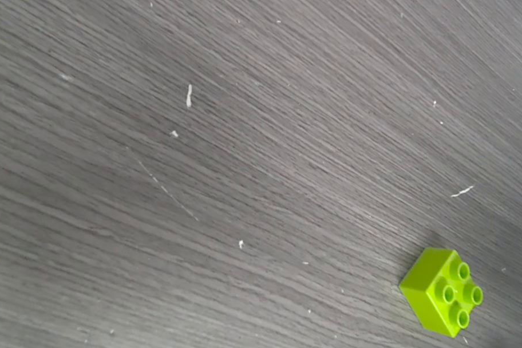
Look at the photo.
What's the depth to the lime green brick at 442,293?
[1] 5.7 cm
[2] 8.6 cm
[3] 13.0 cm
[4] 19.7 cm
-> [4] 19.7 cm
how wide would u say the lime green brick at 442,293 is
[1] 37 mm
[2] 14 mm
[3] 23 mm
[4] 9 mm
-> [1] 37 mm
